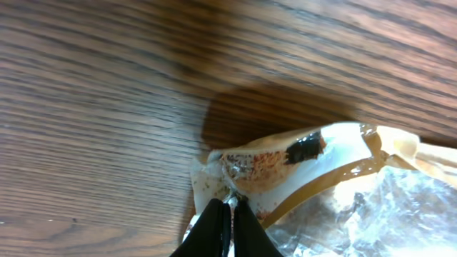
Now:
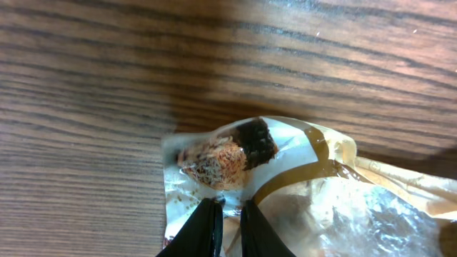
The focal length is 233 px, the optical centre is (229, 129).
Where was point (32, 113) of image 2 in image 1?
[138, 49]
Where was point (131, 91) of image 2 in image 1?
[260, 36]
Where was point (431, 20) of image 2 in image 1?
out of view
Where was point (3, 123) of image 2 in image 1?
[102, 58]
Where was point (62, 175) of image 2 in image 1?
[148, 125]
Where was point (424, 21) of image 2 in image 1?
out of view
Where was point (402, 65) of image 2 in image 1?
out of view
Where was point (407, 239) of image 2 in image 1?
out of view
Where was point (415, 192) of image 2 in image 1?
out of view
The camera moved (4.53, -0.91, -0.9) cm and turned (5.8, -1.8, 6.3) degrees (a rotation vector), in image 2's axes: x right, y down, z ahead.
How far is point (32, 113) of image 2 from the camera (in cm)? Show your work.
In image 1: (138, 49)
Lens distortion: small
Corrected for the turn = (138, 49) rotated by (-5.8, 1.8, -6.3) degrees = (142, 85)
Shift in x = 142 − 32 = 110 px
Pixels from centre = 142 − 229 = -87 px
Depth = (focal length × move right − pixels from centre × move ahead) / shift = (233 × 4.53 − (-87) × (-0.9)) / 110 = (1055.49 − 78.3) / 110 = 977.19 / 110 = 8.9 cm
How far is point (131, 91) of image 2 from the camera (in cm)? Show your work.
In image 1: (260, 36)
Lens distortion: small
Corrected for the turn = (260, 36) rotated by (-5.8, 1.8, -6.3) degrees = (257, 59)
Shift in x = 257 − 131 = 126 px
Pixels from centre = 257 − 229 = 28 px
Depth = (focal length × move right − pixels from centre × move ahead) / shift = (233 × 4.53 − 28 × (-0.9)) / 126 = (1055.49 − (-25.2)) / 126 = 1080.69 / 126 = 8.6 cm
